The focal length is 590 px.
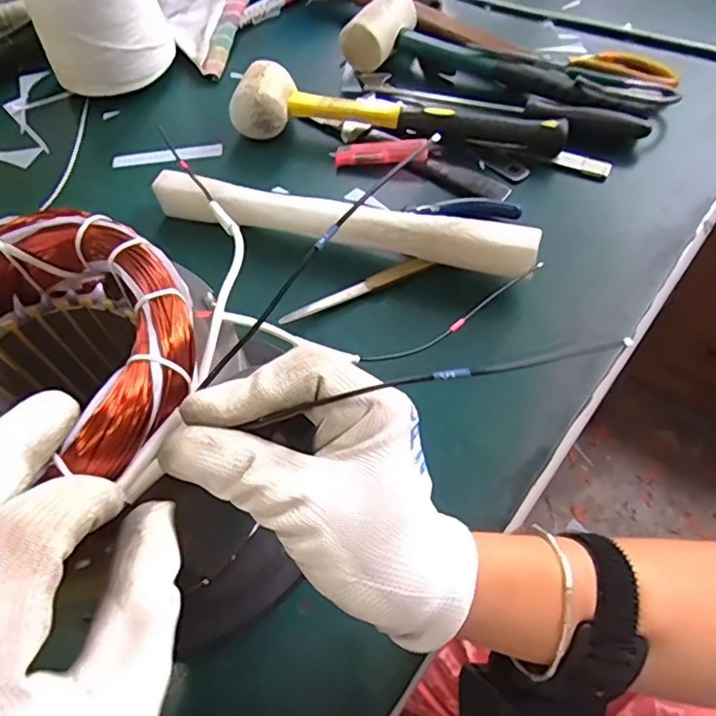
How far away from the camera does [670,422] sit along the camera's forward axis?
48.90 inches

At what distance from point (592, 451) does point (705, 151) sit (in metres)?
0.777

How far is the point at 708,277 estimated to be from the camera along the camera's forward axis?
0.918 m

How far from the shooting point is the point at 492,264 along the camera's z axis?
0.414 meters

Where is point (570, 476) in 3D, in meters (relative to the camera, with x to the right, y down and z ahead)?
(0.411, 0.231, 1.140)

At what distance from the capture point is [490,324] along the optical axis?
42.3 cm

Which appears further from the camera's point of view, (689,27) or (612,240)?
(689,27)

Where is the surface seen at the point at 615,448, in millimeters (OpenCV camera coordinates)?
(510, 179, 1164)

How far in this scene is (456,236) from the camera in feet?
1.330

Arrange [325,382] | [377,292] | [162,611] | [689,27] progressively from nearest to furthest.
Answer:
[162,611], [325,382], [377,292], [689,27]

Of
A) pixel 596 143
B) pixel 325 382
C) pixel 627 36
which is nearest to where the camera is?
pixel 325 382

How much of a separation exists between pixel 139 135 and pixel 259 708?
0.492 metres

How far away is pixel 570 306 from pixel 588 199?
0.345 feet

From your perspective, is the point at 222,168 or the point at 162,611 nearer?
the point at 162,611

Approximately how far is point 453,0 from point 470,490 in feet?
1.816

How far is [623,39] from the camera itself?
1.939 ft

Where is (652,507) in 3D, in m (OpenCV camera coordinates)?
(0.550, 0.279, 1.099)

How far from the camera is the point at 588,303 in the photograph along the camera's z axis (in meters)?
0.424

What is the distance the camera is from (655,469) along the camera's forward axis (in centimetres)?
113.6

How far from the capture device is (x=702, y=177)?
1.610 ft

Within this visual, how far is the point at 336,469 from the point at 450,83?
49.0 centimetres

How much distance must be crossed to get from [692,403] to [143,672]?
124.7cm

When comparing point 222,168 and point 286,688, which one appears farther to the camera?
point 222,168
